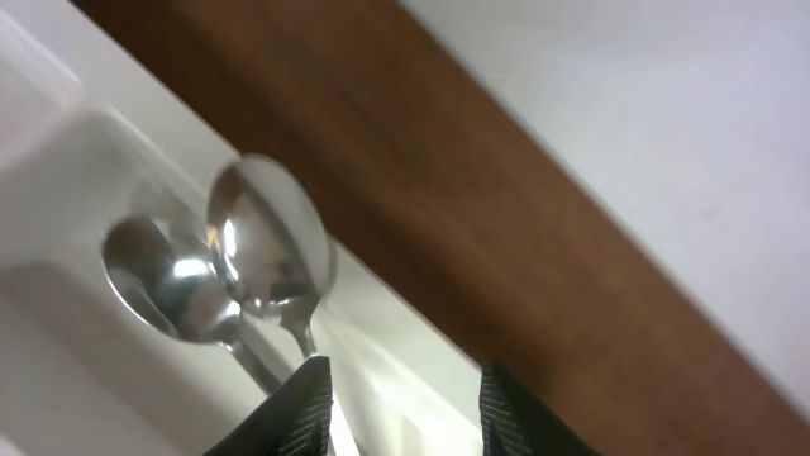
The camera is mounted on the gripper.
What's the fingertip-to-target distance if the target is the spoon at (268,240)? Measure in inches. 3.4in, roughly.
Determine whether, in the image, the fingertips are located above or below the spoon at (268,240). In the image, the fingertips are below the spoon at (268,240).
